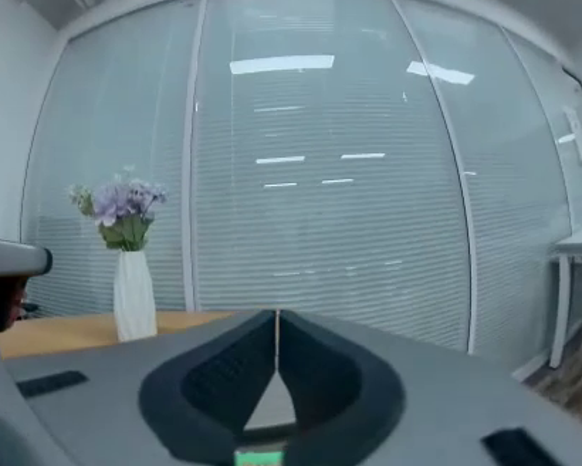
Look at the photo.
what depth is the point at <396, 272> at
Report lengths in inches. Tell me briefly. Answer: I'd say 28.2 inches.
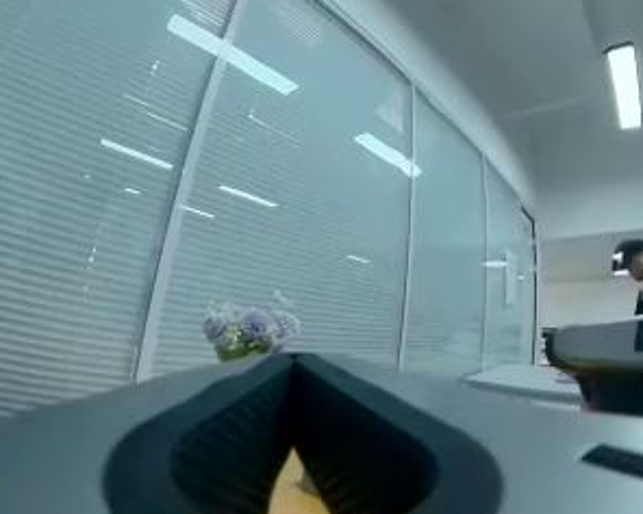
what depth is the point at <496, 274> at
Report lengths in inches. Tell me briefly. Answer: I'd say 94.5 inches.
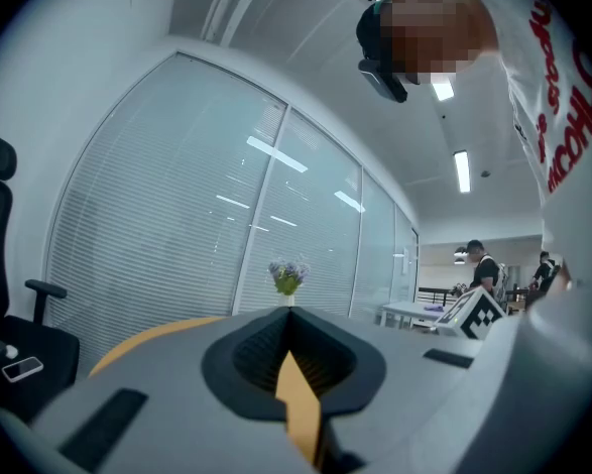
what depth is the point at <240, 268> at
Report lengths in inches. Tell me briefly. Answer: I'd say 30.8 inches.
